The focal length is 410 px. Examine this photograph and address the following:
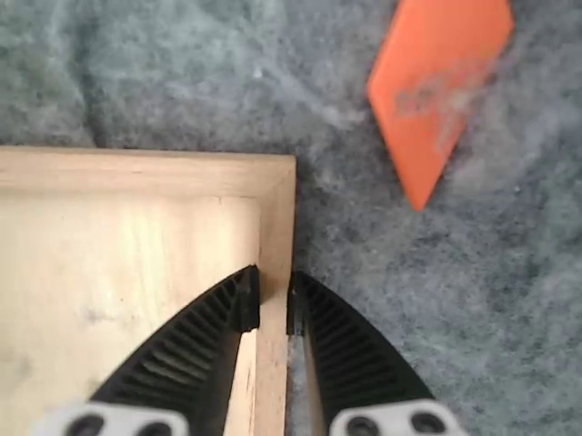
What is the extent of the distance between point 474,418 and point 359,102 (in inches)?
4.45

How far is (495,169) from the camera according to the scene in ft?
0.367

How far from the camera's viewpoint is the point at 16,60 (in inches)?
4.23

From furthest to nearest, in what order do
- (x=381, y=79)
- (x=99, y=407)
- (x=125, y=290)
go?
(x=125, y=290)
(x=381, y=79)
(x=99, y=407)

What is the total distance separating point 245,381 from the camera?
0.441 ft

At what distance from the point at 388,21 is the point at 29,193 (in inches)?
4.22

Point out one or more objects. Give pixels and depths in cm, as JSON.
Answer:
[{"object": "orange parallelogram", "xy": [439, 83], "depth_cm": 9.8}]

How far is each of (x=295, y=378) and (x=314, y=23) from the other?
0.346ft

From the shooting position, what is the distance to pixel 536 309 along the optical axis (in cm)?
12.6

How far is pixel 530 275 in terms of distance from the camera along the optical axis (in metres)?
0.122

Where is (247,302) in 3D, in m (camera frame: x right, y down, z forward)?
(-0.014, 0.022, 0.109)

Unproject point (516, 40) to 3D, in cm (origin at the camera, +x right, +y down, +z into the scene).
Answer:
(5.3, -4.4, 10.1)

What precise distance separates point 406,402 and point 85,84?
0.109 m

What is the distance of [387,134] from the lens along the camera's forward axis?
0.348 ft

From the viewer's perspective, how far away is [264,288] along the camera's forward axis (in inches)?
4.67

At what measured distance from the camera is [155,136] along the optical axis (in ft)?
0.371

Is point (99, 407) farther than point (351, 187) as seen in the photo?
No

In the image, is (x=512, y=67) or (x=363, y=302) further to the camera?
(x=363, y=302)
